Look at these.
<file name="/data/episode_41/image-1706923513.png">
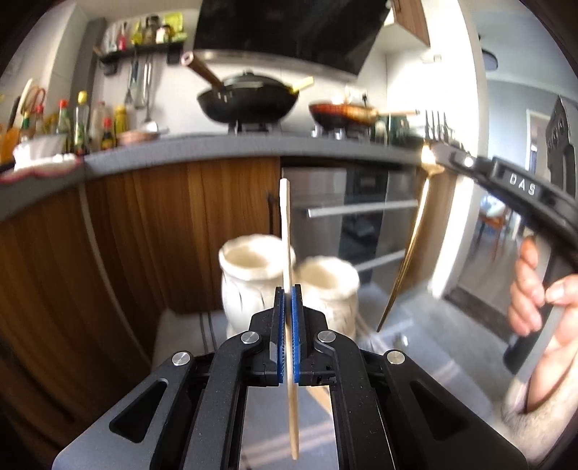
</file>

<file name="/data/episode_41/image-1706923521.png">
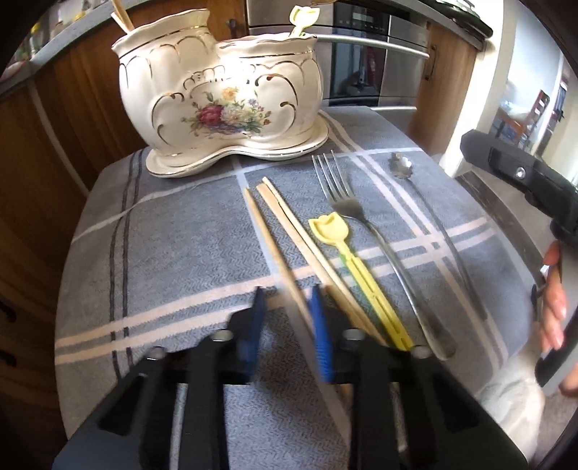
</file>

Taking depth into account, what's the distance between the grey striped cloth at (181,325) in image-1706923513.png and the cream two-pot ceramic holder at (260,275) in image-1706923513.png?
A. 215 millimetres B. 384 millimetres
A
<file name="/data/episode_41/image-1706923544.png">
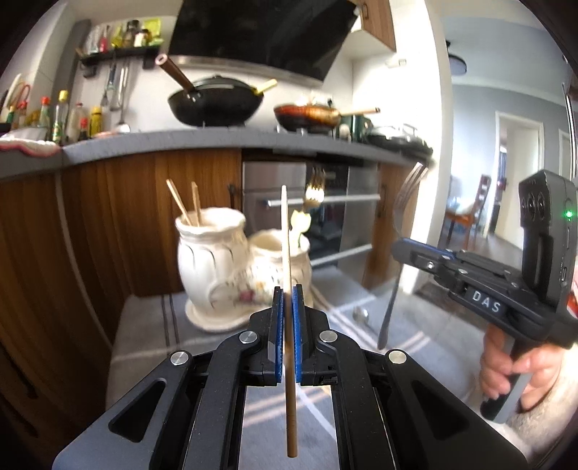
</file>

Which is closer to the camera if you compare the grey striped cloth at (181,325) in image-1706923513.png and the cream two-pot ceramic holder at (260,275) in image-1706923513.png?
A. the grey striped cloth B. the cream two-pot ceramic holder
B
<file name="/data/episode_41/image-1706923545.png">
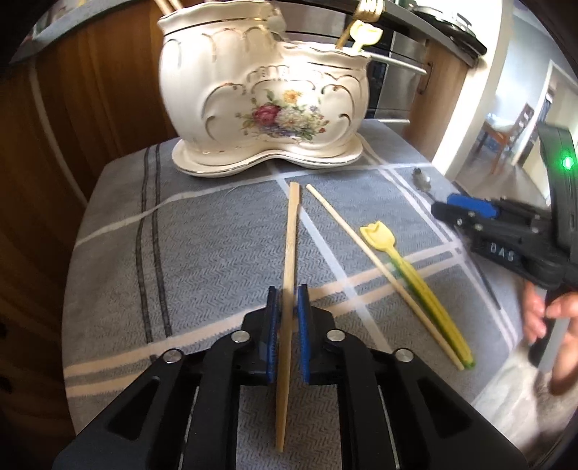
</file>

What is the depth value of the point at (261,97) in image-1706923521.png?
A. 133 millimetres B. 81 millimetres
A
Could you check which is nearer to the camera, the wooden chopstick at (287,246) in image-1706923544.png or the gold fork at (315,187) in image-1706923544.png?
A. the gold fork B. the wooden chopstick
B
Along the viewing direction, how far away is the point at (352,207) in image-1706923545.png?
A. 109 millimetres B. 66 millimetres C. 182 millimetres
C
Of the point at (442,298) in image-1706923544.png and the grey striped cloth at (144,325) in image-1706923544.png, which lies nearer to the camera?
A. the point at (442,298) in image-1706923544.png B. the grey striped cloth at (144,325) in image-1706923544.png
B
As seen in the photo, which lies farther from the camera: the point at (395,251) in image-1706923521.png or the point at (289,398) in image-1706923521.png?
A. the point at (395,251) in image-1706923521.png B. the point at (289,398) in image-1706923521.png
A
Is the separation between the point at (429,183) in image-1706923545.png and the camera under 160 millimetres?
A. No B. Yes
A
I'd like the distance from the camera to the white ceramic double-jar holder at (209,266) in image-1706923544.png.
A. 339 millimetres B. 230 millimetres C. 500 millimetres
B
